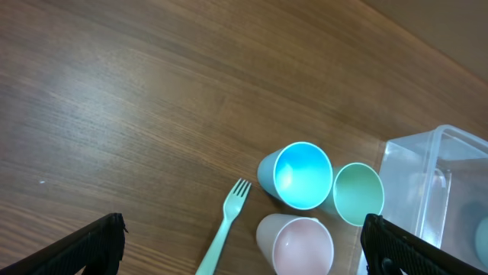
1. If someone blew on the green cup at 354,199 from the side facing the middle of the photo, which way would it drift in the image, left or right?
right
2. If grasping right here misses the pink cup at 295,244, was the gripper too far to the right or left in the camera view?
left
